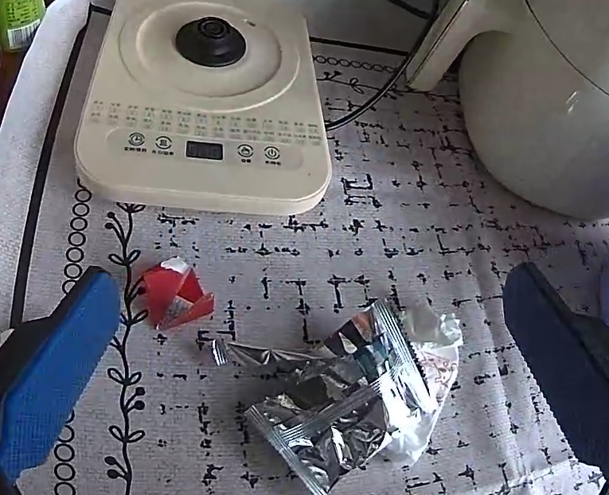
farther-by the patterned mat @ <389, 229> vs the crumpled foil wrapper @ <349, 400> ... 0.10 m.
more distant of the spot at <33, 400> / the red scrap @ <178, 297> ... The red scrap @ <178, 297>.
the spot at <401, 408> camera distance ... 0.27 m.
the spot at <412, 342> z distance from camera ... 0.30 m.
spatial distance the red scrap @ <178, 297> to the crumpled foil wrapper @ <349, 400> ... 0.11 m.
camera-to-spot at <344, 350> distance ... 0.27 m.
camera proximity the spot at <467, 274> vs the spot at <511, 432> ... The spot at <511, 432>.
the spot at <52, 118> camera distance ... 0.31 m.
